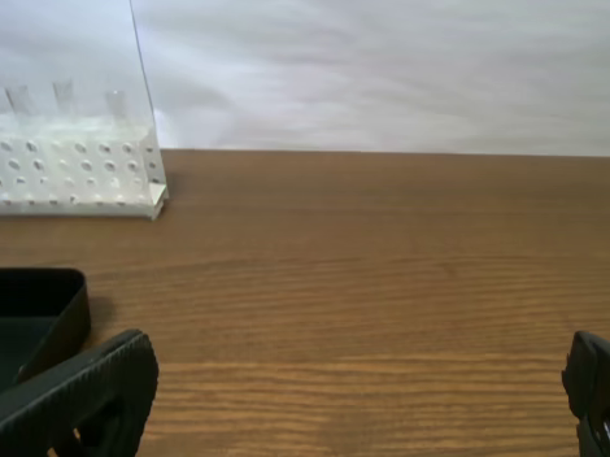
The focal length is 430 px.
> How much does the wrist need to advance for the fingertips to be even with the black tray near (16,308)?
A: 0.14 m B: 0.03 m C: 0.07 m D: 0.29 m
A
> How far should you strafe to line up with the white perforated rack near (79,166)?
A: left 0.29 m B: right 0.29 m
A
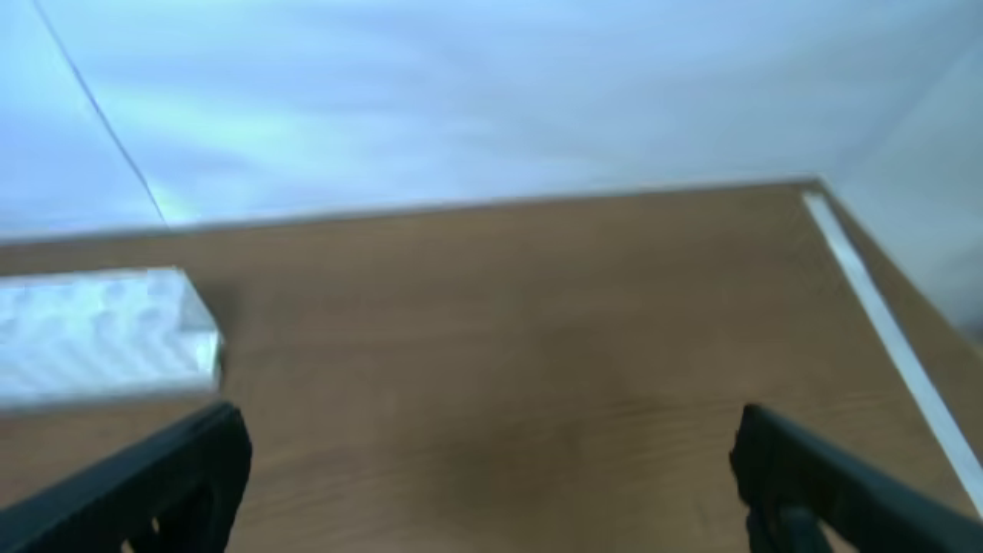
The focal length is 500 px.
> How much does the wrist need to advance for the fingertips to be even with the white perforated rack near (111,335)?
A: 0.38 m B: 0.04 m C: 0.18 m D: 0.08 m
C
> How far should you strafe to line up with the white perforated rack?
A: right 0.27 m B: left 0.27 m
B
